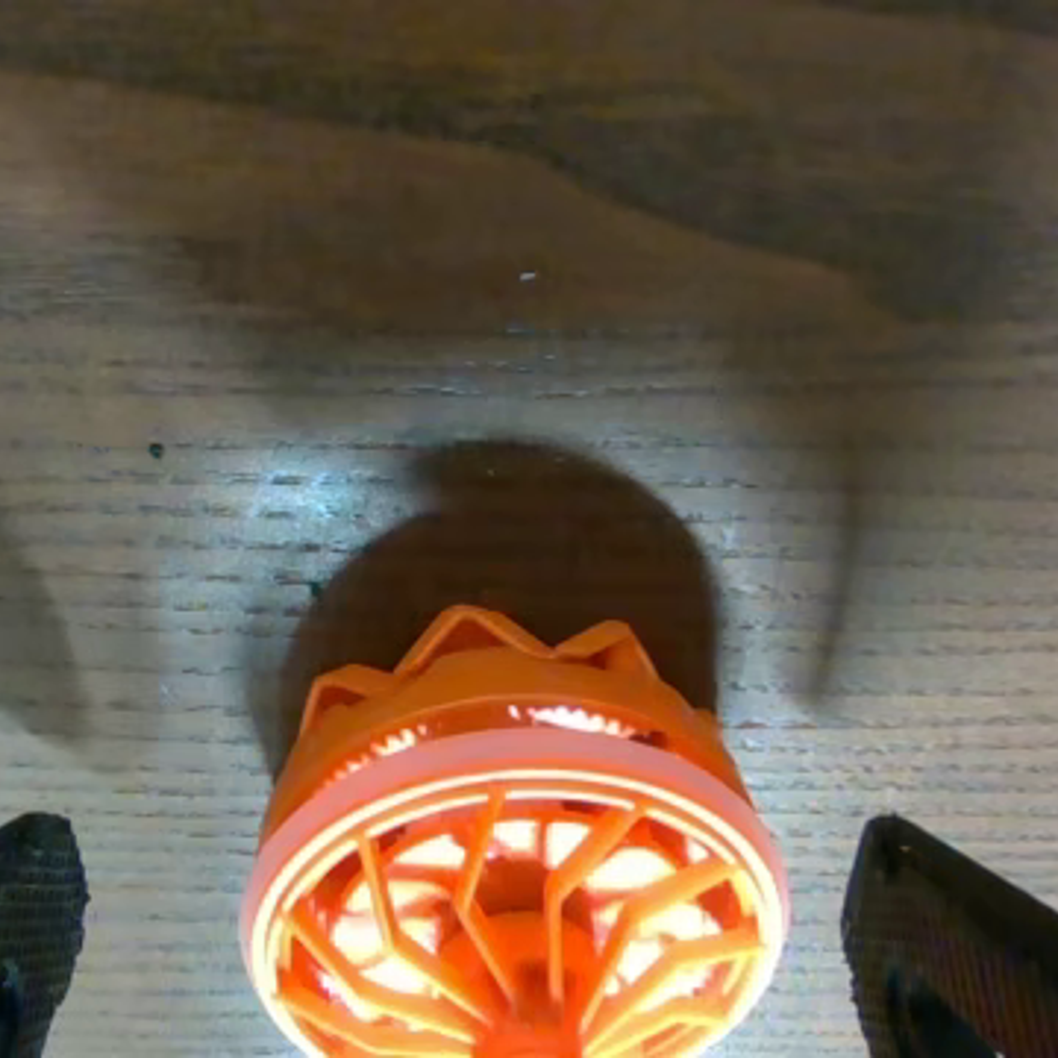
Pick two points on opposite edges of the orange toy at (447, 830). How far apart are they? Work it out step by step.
Physical size ≈ 4.3 cm
Endpoints: (264, 828), (769, 836)
Apparent size = √((769 - 264)² + (836 - 828)²) = 505 px
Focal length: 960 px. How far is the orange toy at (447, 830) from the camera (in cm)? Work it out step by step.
Depth = focal length × physical size / apparent size = 960 × 4.3 / 505 = 8.2 cm
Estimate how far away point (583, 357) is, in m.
0.083
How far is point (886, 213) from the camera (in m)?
0.078
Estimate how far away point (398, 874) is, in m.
0.080
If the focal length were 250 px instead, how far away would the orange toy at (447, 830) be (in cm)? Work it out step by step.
Depth = focal length × physical size / apparent size = 250 × 4.3 / 505 = 2.1 cm
